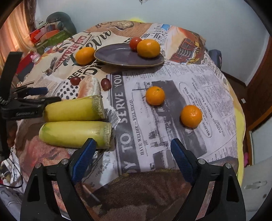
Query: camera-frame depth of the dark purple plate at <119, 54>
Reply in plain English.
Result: That's 28.0 centimetres.
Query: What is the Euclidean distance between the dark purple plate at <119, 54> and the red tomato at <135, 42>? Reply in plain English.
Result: 6.4 centimetres
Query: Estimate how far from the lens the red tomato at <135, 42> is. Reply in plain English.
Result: Around 27.4 centimetres.
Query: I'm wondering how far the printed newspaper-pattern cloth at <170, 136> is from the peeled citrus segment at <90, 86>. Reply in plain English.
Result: Best guess: 16.3 centimetres.
